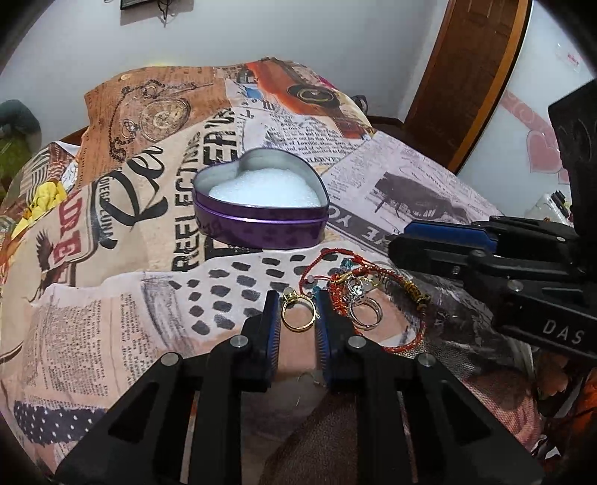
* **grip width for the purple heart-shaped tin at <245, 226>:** 9.4 cm
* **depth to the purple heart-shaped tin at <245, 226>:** 14.4 cm
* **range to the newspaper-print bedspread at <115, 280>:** 12.4 cm
